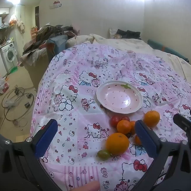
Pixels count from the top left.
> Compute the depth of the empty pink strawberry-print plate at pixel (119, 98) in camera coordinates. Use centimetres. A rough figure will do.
About 38 cm.
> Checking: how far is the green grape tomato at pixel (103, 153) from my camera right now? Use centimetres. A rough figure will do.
About 19 cm.
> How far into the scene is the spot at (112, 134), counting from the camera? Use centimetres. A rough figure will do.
About 22 cm.
